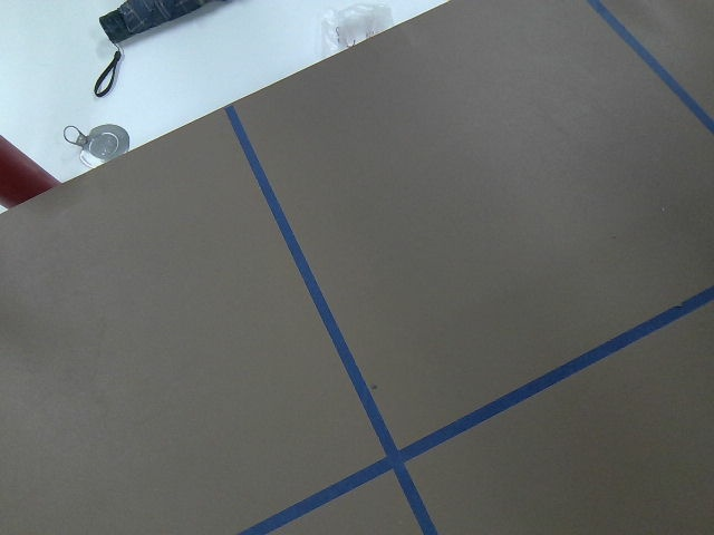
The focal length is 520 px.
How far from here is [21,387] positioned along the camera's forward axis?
0.48 meters

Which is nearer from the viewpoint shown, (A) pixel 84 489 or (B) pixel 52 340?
(A) pixel 84 489

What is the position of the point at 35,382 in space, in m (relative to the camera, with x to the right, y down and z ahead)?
(-0.300, 0.106, 0.481)

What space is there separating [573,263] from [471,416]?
163 millimetres

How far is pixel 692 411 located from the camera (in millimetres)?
405

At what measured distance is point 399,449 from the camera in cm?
42.1

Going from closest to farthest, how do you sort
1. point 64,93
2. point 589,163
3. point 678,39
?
point 589,163
point 678,39
point 64,93

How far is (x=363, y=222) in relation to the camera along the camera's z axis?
497mm

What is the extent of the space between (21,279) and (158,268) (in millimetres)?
146

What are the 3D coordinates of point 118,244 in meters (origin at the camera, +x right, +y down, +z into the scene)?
(-0.240, -0.025, 0.521)

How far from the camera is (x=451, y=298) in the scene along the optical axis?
0.46 m

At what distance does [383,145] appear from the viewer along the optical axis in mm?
524

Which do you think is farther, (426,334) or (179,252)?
(179,252)

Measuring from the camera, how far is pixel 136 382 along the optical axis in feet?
1.54

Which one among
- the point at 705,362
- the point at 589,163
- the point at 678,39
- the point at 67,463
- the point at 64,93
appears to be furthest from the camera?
the point at 64,93

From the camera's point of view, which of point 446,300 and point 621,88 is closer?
point 446,300

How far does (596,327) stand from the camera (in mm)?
436

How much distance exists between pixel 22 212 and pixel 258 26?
401 mm

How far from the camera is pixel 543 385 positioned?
42.4 centimetres

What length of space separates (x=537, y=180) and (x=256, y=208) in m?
0.27

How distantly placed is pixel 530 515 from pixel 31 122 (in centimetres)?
78.2

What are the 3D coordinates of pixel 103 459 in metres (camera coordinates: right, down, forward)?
(-0.220, 0.165, 0.449)

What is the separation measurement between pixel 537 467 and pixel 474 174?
0.27 m
